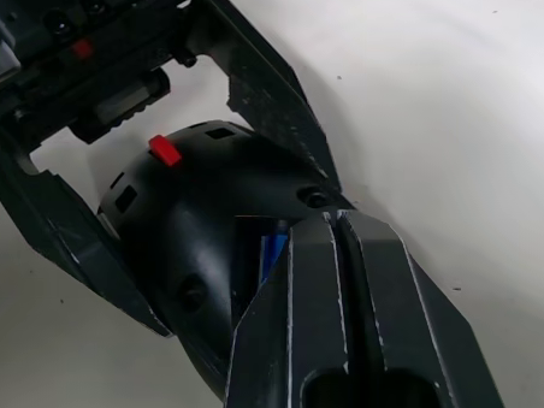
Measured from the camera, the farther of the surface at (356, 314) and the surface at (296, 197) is the surface at (296, 197).
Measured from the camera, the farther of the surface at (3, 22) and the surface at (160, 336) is the surface at (160, 336).
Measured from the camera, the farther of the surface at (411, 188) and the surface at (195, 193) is the surface at (411, 188).
